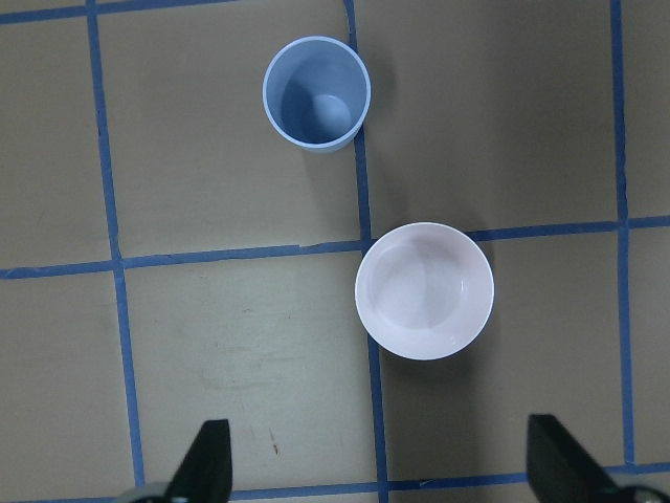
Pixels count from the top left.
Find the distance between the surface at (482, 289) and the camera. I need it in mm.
approximately 426 millimetres
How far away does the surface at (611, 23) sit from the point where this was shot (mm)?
approximately 423 millimetres
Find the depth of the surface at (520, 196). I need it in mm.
approximately 447 millimetres
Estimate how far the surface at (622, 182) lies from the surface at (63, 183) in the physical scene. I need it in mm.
approximately 513 millimetres
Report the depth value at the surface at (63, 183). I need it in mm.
approximately 455 millimetres
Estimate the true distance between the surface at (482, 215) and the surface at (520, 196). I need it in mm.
approximately 39 millimetres
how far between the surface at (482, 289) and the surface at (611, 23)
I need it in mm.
approximately 257 millimetres
